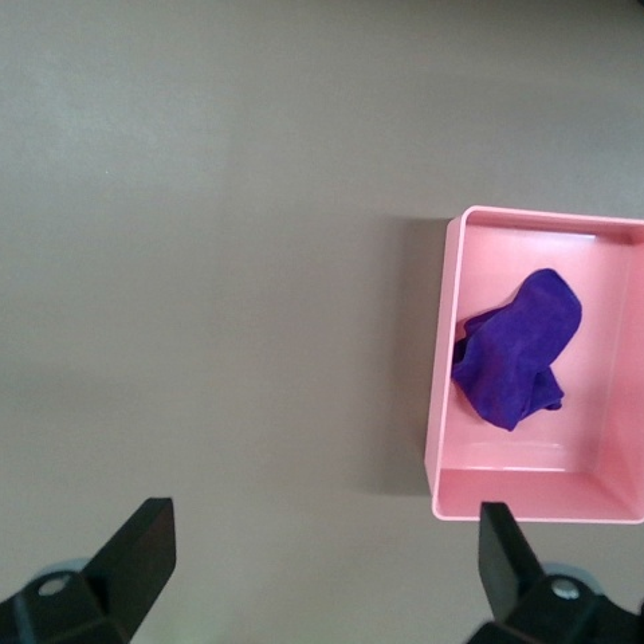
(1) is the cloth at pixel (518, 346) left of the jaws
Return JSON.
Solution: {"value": false}
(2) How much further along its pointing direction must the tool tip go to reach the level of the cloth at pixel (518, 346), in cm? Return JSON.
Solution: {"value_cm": 41.0}
